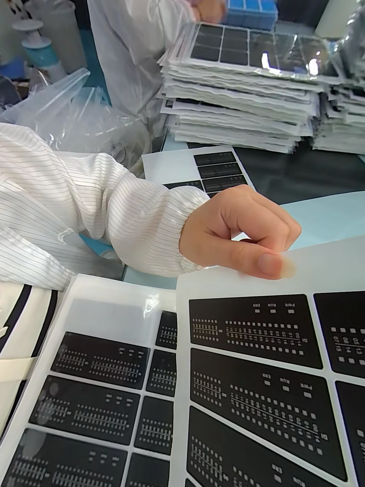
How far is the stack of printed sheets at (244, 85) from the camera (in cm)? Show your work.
Edges: (158, 61), (342, 83)
Physical size ≈ 42.4 cm
Apparent size = sqrt((342 - 158)^2 + (83 - 61)^2) = 185 px
Focal length ≈ 180 px
Depth = focal length * physical size / apparent size = 180 * 42.4 / 185 = 41.3 cm
